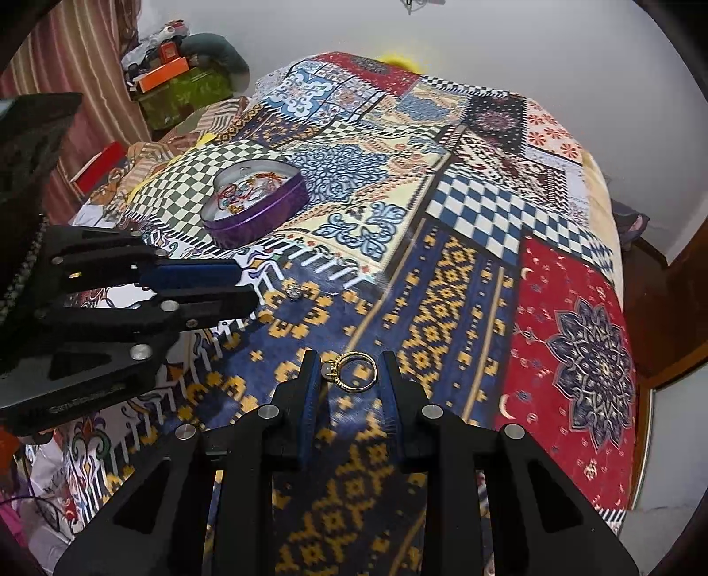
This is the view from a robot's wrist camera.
Looking through the camera, the point at (203, 188) is about 29.0 centimetres away.
Weighing the point at (362, 130) against the point at (394, 468) for camera distance, the nearer is the point at (394, 468).
Seen from the camera, the point at (356, 313) lies at a depth of 14.9 centimetres.
